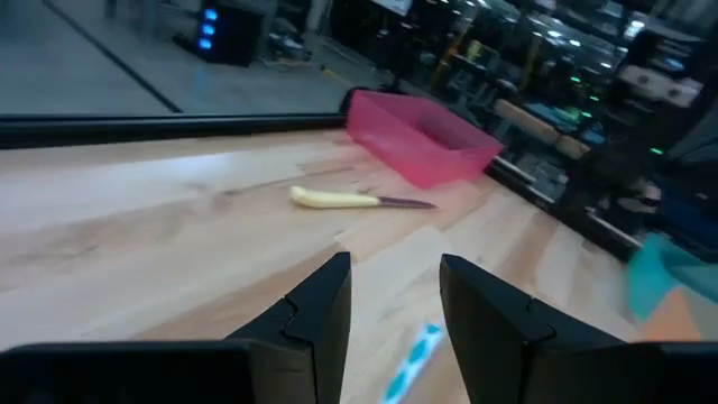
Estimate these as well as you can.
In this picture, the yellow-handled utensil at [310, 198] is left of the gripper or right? Left
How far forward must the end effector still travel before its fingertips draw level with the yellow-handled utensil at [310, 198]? 250 mm
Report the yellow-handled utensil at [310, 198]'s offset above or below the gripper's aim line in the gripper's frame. Down 62 mm
